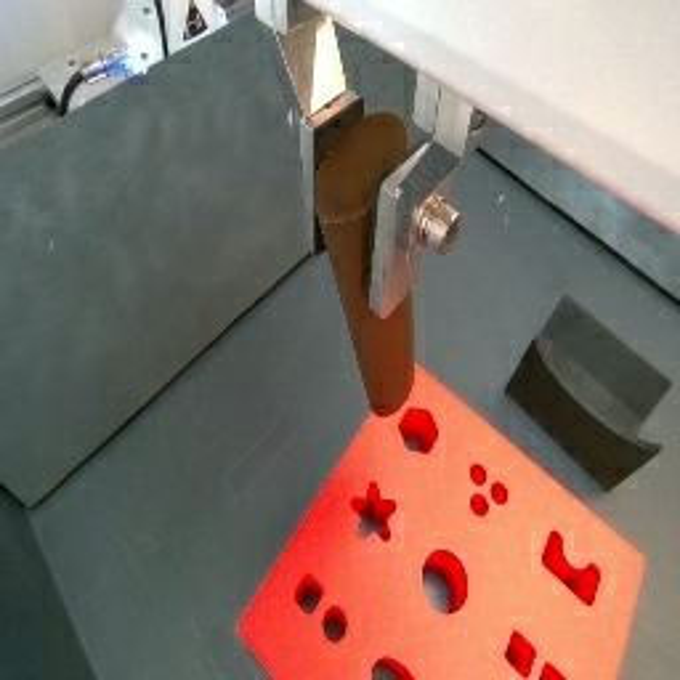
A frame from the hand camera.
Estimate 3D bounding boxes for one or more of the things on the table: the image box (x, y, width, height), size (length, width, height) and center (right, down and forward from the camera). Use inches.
1. black curved block: [507, 298, 165, 193], [4.6, 4.3, 2.5], [9.9, 1.2, 16.4] in

